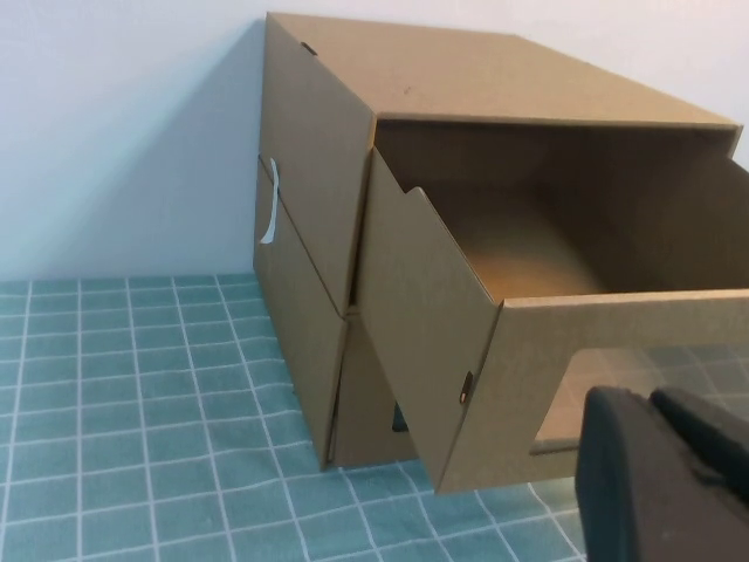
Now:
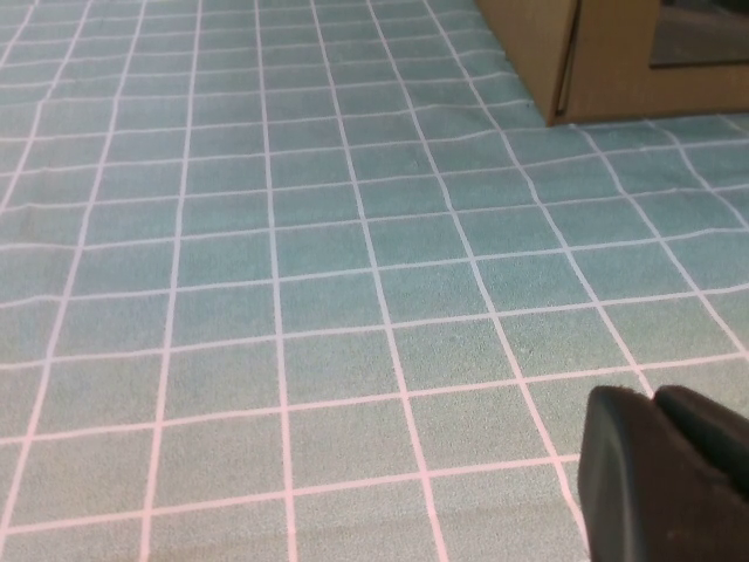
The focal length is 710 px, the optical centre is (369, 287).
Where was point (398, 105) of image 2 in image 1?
[200, 450]
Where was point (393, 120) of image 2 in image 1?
[195, 467]
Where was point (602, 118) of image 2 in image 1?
[362, 464]
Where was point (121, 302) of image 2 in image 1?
out of view
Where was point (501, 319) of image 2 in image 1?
out of view
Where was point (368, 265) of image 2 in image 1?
out of view
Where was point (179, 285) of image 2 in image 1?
out of view
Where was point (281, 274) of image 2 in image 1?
out of view
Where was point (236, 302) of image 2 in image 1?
out of view
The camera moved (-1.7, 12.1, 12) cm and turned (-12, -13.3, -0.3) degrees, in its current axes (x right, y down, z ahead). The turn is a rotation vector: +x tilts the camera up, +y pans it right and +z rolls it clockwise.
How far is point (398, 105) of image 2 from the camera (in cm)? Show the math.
Match in image 1: (200, 450)
Lens distortion: small
With the camera's turn undone = (200, 450) rotated by (12, 13.3, 0.3) degrees = (370, 295)
Shift in y = 295 - 105 = 190 px
Pixels from centre = 295 - 287 = 8 px
Depth = (focal length * move down - pixels from centre * move ahead) / shift = (710 * 12.1 - 8 * 12) / 190 = (8591 - 96) / 190 = 8495 / 190 = 44.7 cm
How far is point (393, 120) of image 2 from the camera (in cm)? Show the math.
Match in image 1: (195, 467)
Lens distortion: small
With the camera's turn undone = (195, 467) rotated by (12, 13.3, 0.3) degrees = (366, 311)
Shift in y = 311 - 120 = 191 px
Pixels from centre = 311 - 287 = 24 px
Depth = (focal length * move down - pixels from centre * move ahead) / shift = (710 * 12.1 - 24 * 12) / 191 = (8591 - 288) / 191 = 8303 / 191 = 43.5 cm
